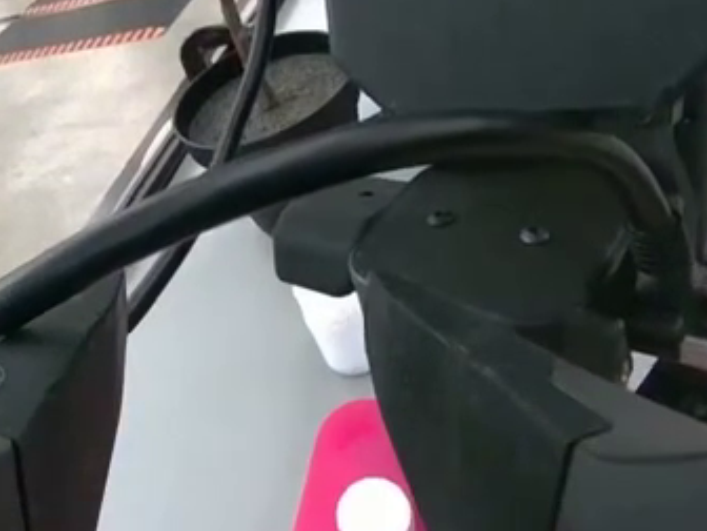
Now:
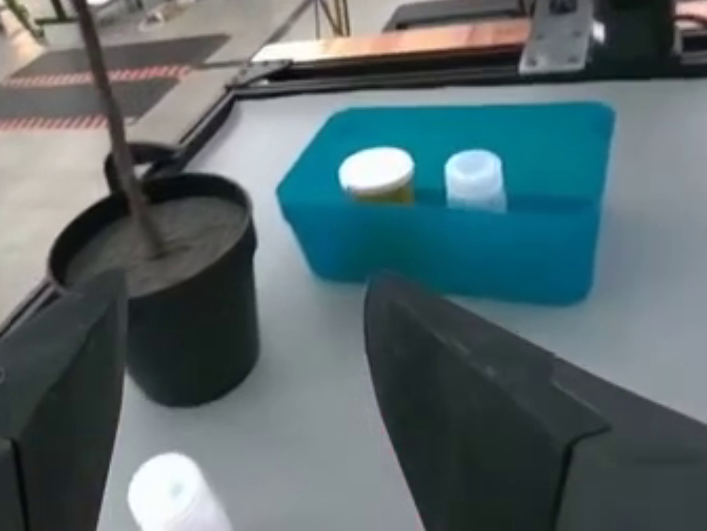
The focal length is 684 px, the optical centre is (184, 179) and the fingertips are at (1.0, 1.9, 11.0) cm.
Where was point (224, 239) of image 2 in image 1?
[328, 84]
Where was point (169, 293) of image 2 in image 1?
[285, 134]
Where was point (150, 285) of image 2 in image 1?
[268, 131]
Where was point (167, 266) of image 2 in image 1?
[280, 114]
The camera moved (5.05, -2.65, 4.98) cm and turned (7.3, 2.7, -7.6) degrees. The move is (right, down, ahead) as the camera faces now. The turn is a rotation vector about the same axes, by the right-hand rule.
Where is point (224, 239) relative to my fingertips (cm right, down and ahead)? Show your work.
Match in image 1: (328, 84)
Lens distortion: small
Without the rotation = (328, 84) rotated by (-7.3, -2.7, 7.6) degrees = (299, 189)
Disparity in x = 299 − 224 = 75 px
Pixels from centre = 299 − 184 = 115 px
Depth = (focal length × move right − pixels from centre × move ahead) / disparity = (684 × 5.05 − 115 × 4.98) / 75 = (3454.2 − 572.7) / 75 = 2881.5 / 75 = 38.4 cm
Right of the camera = (x − centre x) × depth / focal length = (224 − 184) × 38.4 / 684 = 2.2 cm
Down from the camera = (y − centre y) × depth / focal length = (239 − 179) × 38.4 / 684 = 3.4 cm
From the fingertips = (right, down, depth) − fingertips = (2.2, 3.4, 38.4) − (1.0, 1.9, 11.0) = (1.2, 1.5, 27.4) cm
Between the fingers? no
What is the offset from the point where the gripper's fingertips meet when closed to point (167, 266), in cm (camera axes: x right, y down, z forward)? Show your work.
Match in image 1: (280, 114)
Lens distortion: small
Without the rotation = (280, 114) rotated by (-7.3, -2.7, 7.6) degrees = (249, 212)
Disparity in x = 249 − 167 = 82 px
Pixels from centre = 249 − 184 = 65 px
Depth = (focal length × move right − pixels from centre × move ahead) / disparity = (684 × 5.05 − 65 × 4.98) / 82 = (3454.2 − 323.7) / 82 = 3130.5 / 82 = 38.2 cm
Right of the camera = (x − centre x) × depth / focal length = (167 − 184) × 38.2 / 684 = -0.9 cm
Down from the camera = (y − centre y) × depth / focal length = (266 − 179) × 38.2 / 684 = 4.9 cm
From the fingertips = (right, down, depth) − fingertips = (-0.9, 4.9, 38.2) − (1.0, 1.9, 11.0) = (-1.9, 3.0, 27.2) cm
Between the fingers? no
